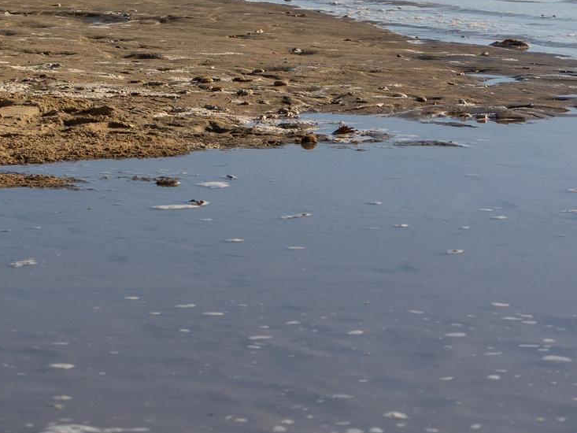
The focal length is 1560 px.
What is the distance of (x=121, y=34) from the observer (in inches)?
333

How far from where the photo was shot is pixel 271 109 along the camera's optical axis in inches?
261

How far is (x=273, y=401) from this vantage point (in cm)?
332

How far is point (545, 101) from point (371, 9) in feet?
9.79

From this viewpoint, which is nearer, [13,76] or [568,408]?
[568,408]

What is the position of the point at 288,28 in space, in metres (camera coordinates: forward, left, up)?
(8.84, 0.00, 1.06)

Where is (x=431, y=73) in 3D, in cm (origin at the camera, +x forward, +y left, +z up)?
(755, -68, 69)

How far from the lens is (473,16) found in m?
9.55

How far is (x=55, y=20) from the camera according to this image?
29.2 feet

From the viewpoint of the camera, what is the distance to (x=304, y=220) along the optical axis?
484 cm

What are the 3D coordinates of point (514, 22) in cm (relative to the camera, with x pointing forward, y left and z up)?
(933, -132, 115)

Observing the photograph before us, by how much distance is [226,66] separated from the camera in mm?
7606

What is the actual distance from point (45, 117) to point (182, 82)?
1078 mm

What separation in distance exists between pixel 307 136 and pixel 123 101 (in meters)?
1.01

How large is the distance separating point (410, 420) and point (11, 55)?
16.0 ft

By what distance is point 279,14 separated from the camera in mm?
9381

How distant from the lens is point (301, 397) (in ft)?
11.0

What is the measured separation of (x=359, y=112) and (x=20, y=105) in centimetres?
143

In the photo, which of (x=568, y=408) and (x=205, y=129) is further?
(x=205, y=129)

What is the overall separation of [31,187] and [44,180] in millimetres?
95
